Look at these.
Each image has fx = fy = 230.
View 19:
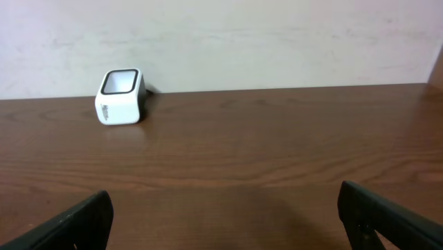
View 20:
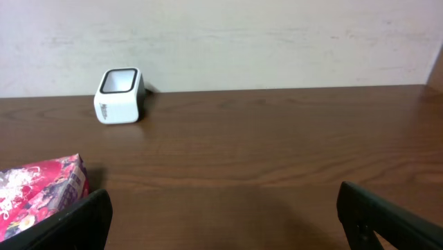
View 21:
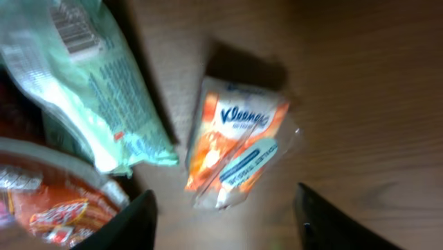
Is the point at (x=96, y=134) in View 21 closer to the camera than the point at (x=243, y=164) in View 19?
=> Yes
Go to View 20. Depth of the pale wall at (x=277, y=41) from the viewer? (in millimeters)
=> Approx. 546 mm
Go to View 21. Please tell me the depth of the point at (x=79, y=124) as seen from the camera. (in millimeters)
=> Approx. 112 mm
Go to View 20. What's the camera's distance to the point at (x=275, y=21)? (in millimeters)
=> Approx. 523 mm
